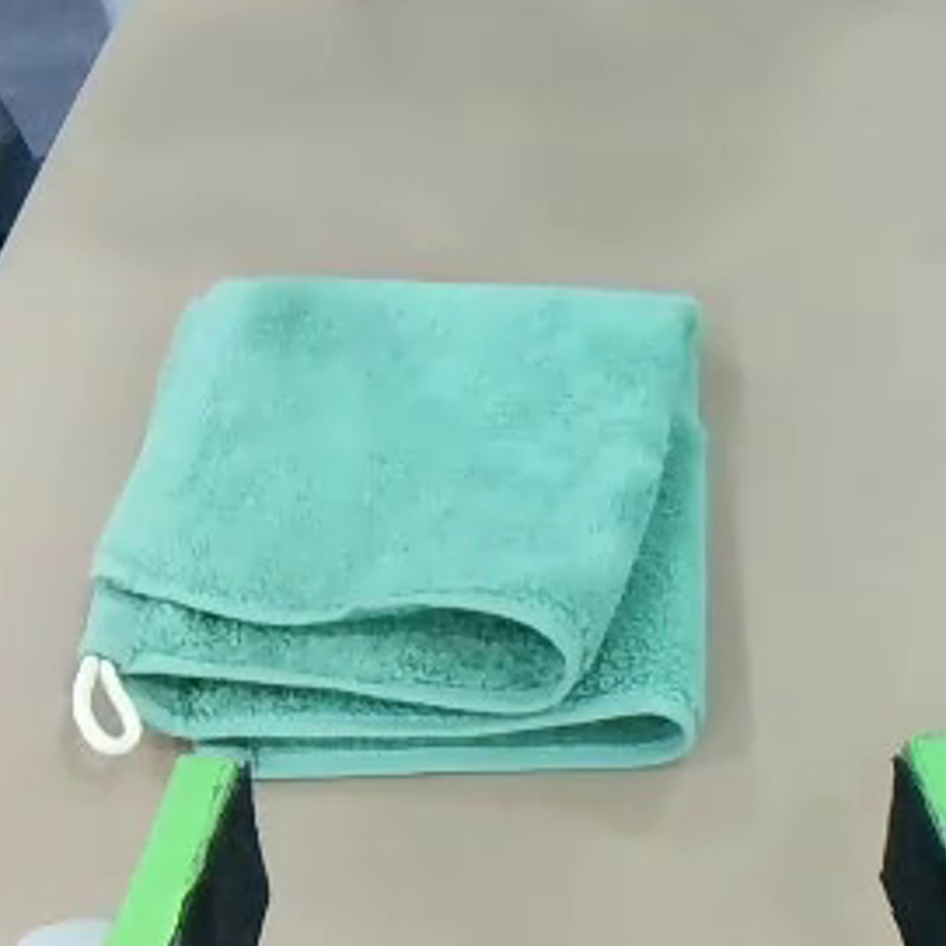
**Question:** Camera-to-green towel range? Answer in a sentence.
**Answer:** I'd estimate 391 millimeters.

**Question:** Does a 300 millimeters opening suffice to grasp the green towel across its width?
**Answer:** yes

